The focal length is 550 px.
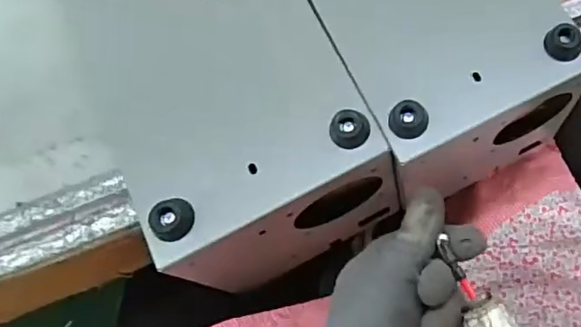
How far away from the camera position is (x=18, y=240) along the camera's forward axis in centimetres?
39.7

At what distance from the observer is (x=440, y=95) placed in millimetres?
354

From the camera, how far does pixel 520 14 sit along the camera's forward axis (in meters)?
0.354

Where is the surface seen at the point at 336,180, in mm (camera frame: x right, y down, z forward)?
(32, 10, 358)

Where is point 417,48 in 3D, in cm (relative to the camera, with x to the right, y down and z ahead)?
(9.0, -8.0, 37.1)

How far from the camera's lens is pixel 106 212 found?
38.9 centimetres

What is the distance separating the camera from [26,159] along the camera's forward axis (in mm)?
414

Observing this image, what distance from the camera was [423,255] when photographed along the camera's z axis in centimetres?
31.0

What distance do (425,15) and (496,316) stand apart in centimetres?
20.9

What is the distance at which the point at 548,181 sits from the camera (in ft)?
1.512

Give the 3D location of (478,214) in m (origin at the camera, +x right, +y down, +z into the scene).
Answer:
(0.166, 0.045, 0.466)

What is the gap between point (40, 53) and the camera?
43.9cm

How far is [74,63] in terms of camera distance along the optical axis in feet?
1.426

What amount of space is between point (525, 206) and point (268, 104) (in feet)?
1.124

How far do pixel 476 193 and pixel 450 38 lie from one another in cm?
16.9

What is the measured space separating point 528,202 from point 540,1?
0.600ft

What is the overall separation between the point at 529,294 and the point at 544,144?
14.0 centimetres
